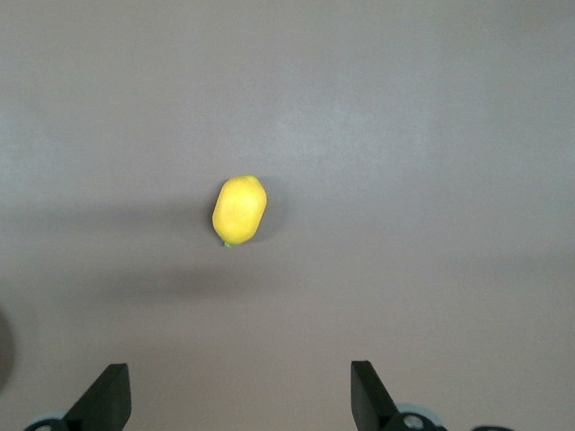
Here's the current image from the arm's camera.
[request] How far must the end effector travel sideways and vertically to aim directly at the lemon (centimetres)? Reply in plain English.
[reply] Roughly 1.6 centimeters left and 5.7 centimeters up.
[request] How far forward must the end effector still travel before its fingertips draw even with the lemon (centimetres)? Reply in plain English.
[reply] Roughly 28.7 centimeters.
